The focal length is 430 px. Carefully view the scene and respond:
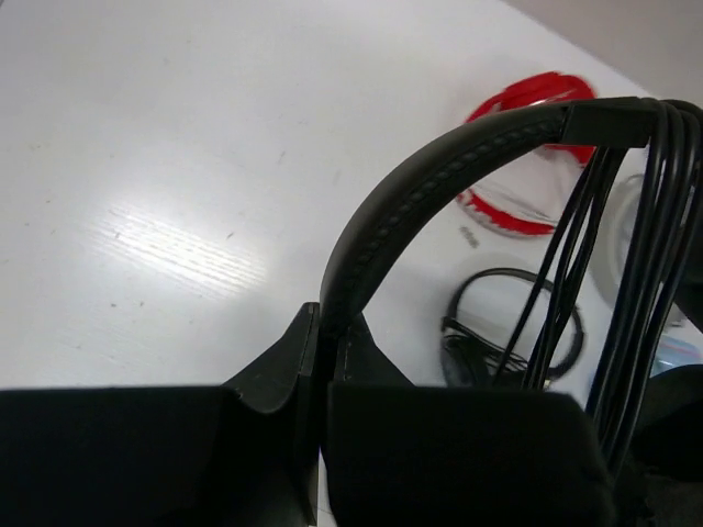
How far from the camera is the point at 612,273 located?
20.47 inches

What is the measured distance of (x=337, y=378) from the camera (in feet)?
0.283

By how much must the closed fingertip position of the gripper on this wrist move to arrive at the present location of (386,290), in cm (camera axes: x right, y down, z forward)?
(4.5, 0.9, 33.9)

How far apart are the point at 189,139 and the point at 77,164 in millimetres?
109

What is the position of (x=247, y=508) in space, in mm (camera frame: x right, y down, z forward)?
(-13, 30, 53)

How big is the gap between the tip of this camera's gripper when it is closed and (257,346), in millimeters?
322

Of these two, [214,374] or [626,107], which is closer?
[626,107]

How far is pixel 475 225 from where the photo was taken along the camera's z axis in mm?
521

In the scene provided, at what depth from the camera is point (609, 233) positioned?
52.6cm

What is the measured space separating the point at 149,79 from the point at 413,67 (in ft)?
0.972

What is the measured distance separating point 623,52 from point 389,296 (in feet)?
1.480

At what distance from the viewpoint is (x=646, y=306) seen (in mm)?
114

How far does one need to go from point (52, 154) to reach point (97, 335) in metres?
0.182

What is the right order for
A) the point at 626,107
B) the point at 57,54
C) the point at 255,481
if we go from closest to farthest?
1. the point at 255,481
2. the point at 626,107
3. the point at 57,54

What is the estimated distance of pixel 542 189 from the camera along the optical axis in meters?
0.547

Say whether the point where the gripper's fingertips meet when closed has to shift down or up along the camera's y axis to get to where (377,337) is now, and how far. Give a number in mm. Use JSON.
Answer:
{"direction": "down", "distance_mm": 62}

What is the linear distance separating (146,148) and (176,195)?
0.056 metres

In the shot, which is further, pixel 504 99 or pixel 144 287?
pixel 504 99

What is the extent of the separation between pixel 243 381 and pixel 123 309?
397 mm

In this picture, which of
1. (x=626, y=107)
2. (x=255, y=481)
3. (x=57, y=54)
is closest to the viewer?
(x=255, y=481)

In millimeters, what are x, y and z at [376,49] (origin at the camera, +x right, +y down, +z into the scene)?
(29, -257, 506)

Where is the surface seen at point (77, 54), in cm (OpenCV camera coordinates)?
(-27.4, -21.3, 42.7)

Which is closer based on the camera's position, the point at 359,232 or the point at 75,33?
the point at 359,232

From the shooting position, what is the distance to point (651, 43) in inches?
20.98

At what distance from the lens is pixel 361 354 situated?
0.324 ft

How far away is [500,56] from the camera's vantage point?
547mm

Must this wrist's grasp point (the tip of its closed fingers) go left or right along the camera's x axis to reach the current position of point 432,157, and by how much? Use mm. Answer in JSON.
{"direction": "right", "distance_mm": 25}
